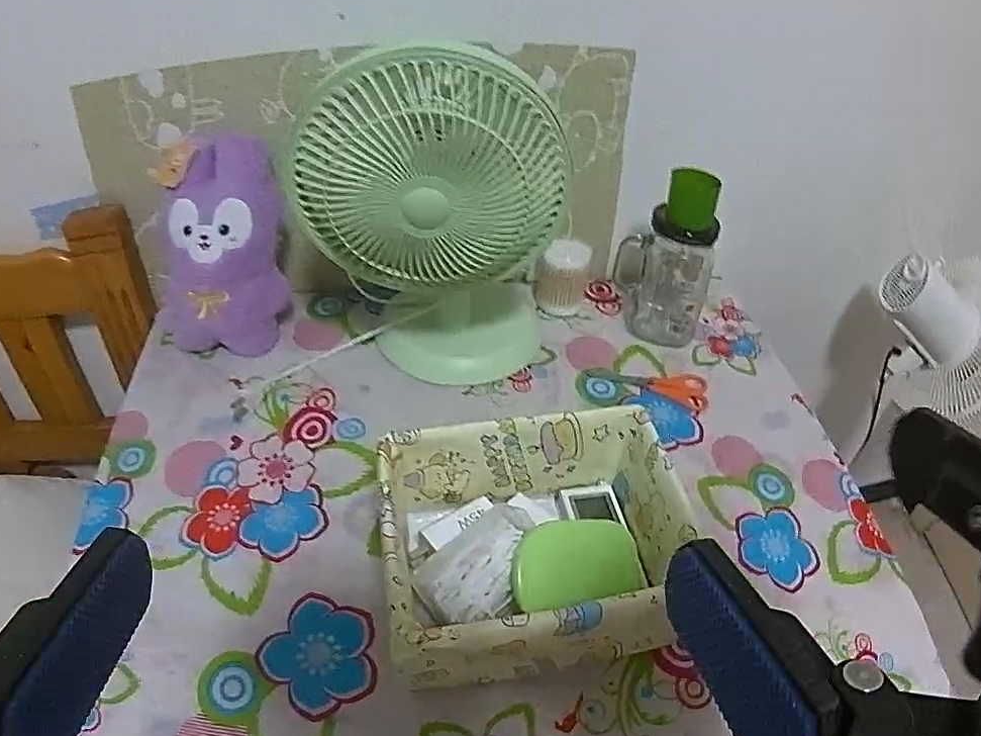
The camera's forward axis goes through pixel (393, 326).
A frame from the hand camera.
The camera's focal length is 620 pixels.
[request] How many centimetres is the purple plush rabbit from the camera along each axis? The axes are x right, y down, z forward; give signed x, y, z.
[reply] (-17.7, -7.0, 59.6)
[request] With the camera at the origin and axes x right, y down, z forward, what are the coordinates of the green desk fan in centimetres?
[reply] (1.6, -12.9, 41.2)
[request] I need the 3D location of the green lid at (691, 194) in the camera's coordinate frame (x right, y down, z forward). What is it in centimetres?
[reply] (27.0, -15.2, 52.7)
